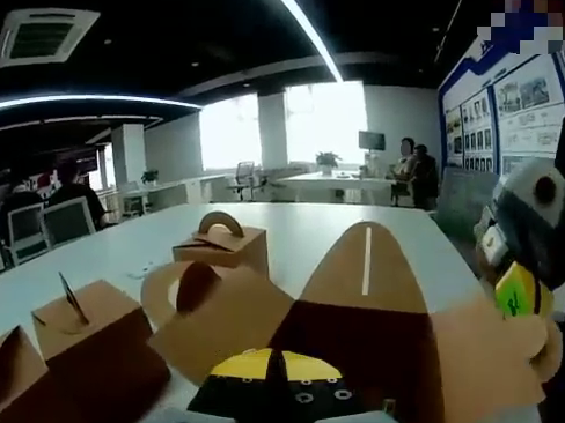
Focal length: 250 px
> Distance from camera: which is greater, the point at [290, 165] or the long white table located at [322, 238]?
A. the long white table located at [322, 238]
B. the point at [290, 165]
B
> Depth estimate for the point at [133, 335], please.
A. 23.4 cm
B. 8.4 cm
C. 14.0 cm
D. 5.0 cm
C
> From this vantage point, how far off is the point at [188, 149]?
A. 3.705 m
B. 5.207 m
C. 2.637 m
B
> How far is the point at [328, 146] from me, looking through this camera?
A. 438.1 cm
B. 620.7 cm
A
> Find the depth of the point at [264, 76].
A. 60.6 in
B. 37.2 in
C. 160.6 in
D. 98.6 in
C
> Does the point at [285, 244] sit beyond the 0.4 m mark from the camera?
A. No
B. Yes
B
